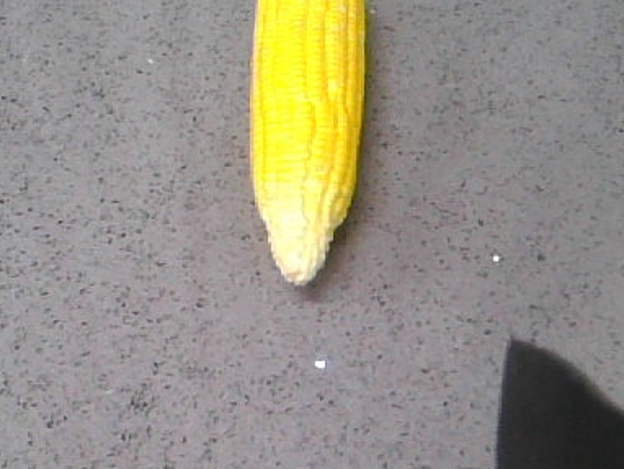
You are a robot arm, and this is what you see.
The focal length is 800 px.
> What distance is the corn from the robot's fingertips? Tell me briefly.
Measured from the fingertips, the corn is 23.9 cm away.
